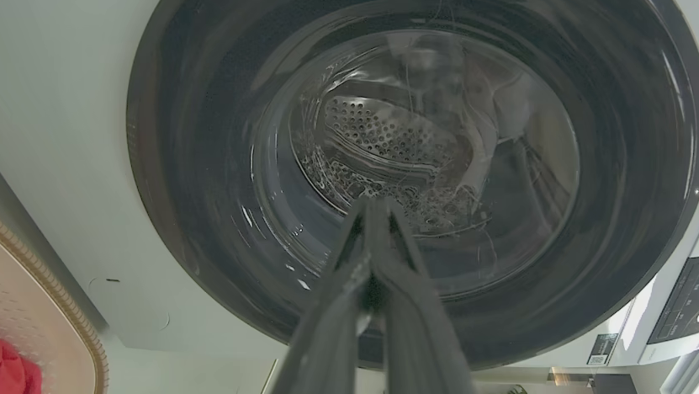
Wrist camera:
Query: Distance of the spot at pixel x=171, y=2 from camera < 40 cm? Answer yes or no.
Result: yes
